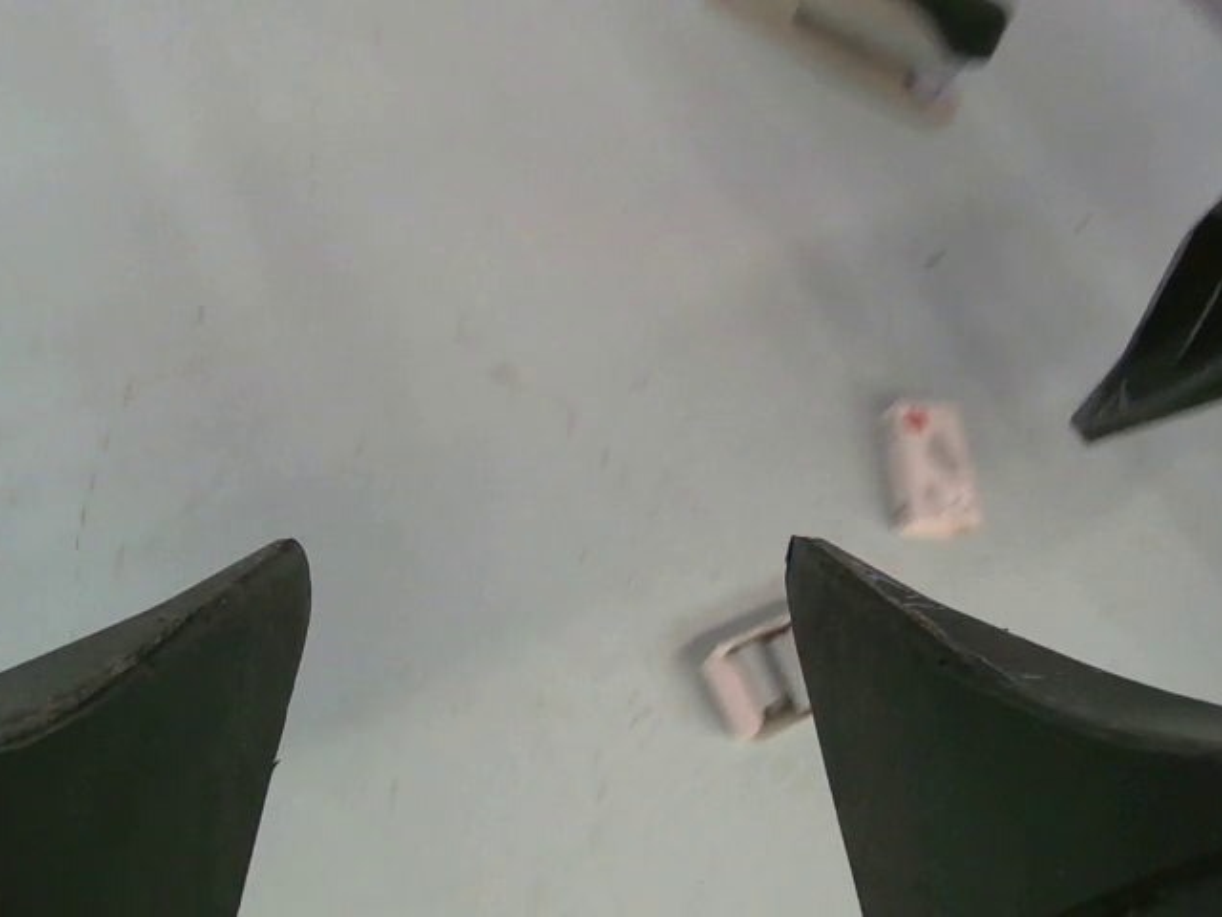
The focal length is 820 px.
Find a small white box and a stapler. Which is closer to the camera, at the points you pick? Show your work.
Small white box: at (930, 467), depth ≈ 34.8 cm
Stapler: at (898, 42), depth ≈ 43.3 cm
Compare the depths: 34.8 < 43.3
Answer: small white box
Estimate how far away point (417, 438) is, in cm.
31.0
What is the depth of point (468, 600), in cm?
29.0
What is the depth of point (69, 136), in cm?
32.8
